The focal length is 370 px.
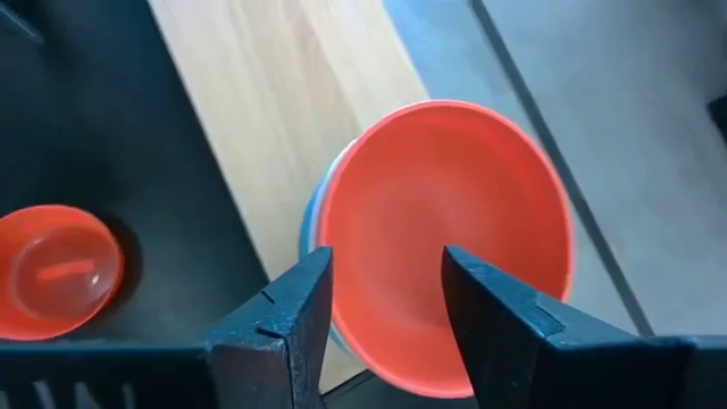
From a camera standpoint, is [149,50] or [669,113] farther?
[669,113]

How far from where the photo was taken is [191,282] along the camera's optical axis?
40.3 centimetres

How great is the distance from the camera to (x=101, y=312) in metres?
0.375

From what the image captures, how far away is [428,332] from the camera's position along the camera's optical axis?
0.224 m

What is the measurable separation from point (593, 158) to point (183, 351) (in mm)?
1966

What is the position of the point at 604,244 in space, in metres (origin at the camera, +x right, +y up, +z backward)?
(1.054, -0.171, -1.601)

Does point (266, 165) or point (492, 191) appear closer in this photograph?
point (492, 191)

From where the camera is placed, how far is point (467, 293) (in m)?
0.086

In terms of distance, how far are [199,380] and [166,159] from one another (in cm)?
44.5

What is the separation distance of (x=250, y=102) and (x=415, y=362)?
0.238 m

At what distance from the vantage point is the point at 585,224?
1.607m

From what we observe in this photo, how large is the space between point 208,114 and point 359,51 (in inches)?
5.86

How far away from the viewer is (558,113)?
65.87 inches

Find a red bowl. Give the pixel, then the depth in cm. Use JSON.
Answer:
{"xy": [448, 193], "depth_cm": 24.1}

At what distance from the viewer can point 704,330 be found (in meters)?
1.638

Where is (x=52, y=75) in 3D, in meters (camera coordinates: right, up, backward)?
(-0.347, 0.145, -0.409)

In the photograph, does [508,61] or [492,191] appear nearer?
[492,191]

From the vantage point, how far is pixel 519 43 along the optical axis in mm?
1698
